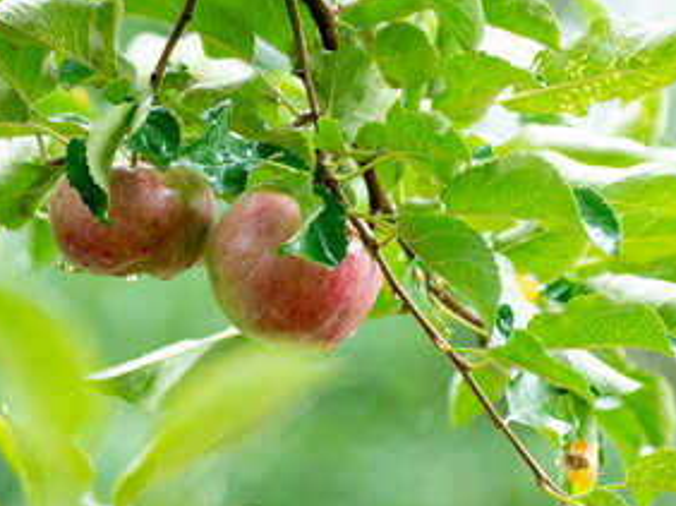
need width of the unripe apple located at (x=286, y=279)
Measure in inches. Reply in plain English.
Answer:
Somewhere near 2.7 inches.
